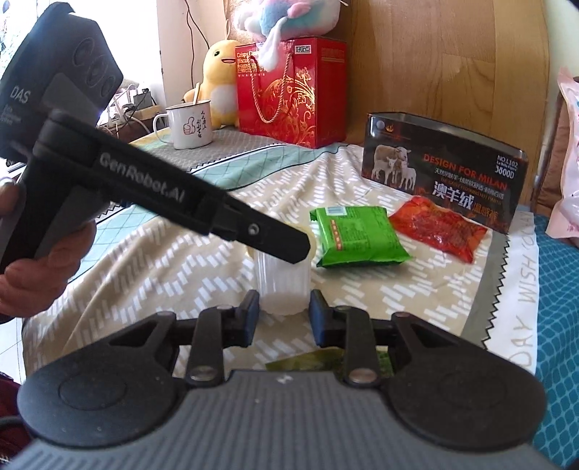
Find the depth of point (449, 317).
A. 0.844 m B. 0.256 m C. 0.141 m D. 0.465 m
C. 0.141 m
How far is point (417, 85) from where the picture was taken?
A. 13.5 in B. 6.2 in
A. 13.5 in
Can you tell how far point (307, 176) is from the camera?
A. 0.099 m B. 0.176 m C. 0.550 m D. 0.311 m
D. 0.311 m
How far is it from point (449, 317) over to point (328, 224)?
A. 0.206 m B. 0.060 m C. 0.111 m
C. 0.111 m
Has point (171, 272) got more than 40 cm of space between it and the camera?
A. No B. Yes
A. No
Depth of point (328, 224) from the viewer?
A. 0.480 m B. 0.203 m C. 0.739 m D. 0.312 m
B. 0.203 m
